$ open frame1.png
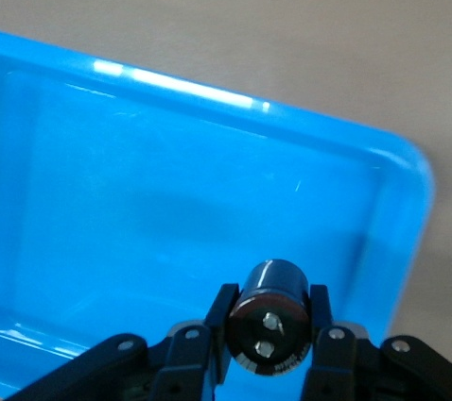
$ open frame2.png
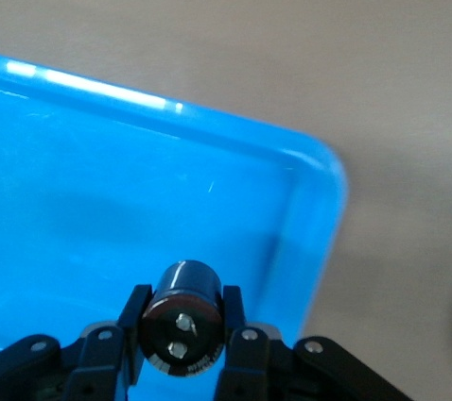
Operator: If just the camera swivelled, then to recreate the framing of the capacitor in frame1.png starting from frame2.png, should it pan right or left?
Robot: left
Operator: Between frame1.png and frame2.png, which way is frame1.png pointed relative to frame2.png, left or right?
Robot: left
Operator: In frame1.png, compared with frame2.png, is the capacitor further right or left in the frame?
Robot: right
